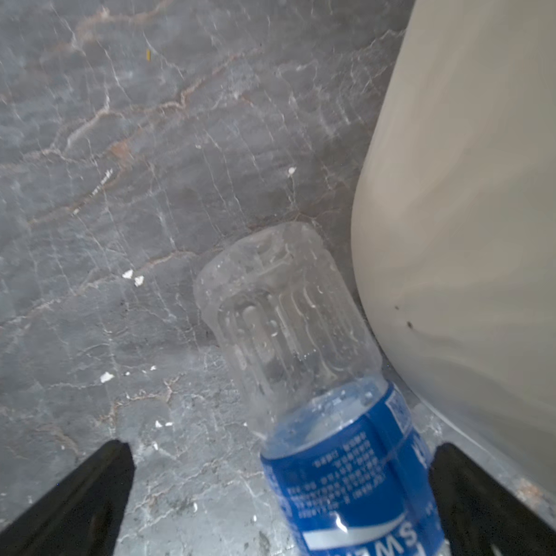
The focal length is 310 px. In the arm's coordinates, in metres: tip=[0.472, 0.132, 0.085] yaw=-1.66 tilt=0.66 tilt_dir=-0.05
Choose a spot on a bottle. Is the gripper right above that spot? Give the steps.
Bottle: at (345, 454)
Spot straight below the gripper: (279, 440)
Gap right in the image ≈ 0.022 m
Gap up in the image ≈ -0.003 m
Image right, in the arm's axes = (cos(yaw), sin(yaw)) = (cos(-1.66), sin(-1.66)) = (-0.089, -0.996)
Image up, in the arm's axes = (-sin(yaw), cos(yaw)) = (0.996, -0.089)
Move = gap right × image right + gap up × image up = 0.022 × (-0.089, -0.996) + (-0.003) × (0.996, -0.089) = (-0.005, -0.022) m
New position = tip + move = (0.472, 0.132) + (-0.005, -0.022) = (0.467, 0.110) m
Distance to move = √((-0.005)² + (-0.022)²) = 0.023 m
Lined up (within 0.02 m)? 0.023 ≥ 0.02, so no
